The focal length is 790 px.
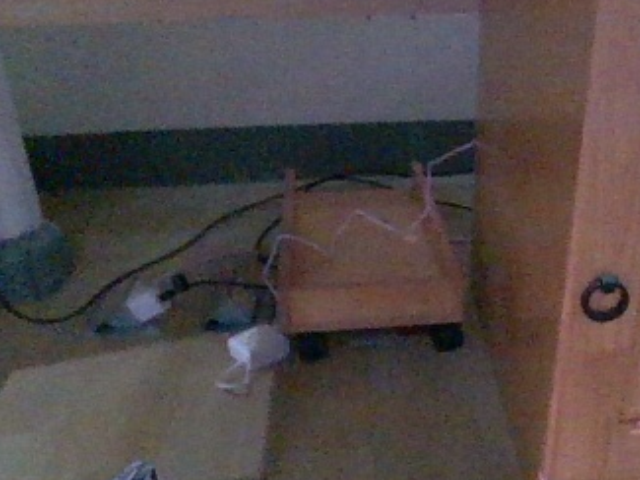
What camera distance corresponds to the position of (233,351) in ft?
3.631

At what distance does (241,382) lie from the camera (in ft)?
3.492

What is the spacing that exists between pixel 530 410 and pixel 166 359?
54.5 cm

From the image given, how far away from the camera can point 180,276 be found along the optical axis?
132.8cm

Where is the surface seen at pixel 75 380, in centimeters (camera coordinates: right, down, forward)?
(-32.9, 19.3, 109.1)

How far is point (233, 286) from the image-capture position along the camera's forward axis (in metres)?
1.320

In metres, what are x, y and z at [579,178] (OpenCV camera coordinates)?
(0.212, -0.051, 0.630)

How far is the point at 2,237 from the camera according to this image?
1279 millimetres

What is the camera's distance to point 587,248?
65.5 centimetres

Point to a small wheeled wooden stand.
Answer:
(371, 280)

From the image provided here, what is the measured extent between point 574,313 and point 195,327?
2.184 ft

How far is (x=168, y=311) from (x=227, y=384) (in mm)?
238

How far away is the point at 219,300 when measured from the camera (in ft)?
4.202

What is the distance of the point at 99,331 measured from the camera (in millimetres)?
1212
